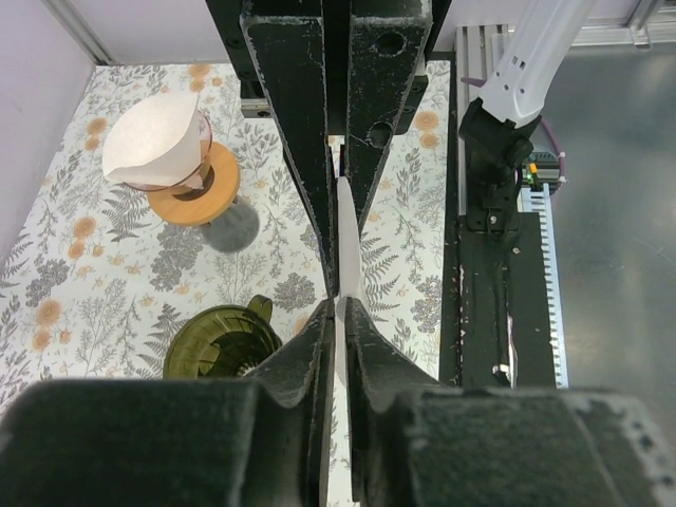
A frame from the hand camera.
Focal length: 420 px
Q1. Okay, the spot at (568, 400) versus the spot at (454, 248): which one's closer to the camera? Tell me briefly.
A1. Going with the spot at (568, 400).

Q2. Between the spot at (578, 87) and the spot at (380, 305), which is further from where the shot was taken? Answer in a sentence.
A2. The spot at (578, 87) is more distant.

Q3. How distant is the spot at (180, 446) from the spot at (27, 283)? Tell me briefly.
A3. 0.803 metres or so.

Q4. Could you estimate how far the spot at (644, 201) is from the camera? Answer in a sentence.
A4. I'd say 0.578 metres.

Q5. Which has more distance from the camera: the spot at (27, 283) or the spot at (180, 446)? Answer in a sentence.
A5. The spot at (27, 283) is further.

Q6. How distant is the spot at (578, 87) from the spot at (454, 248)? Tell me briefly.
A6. Roughly 0.353 metres.

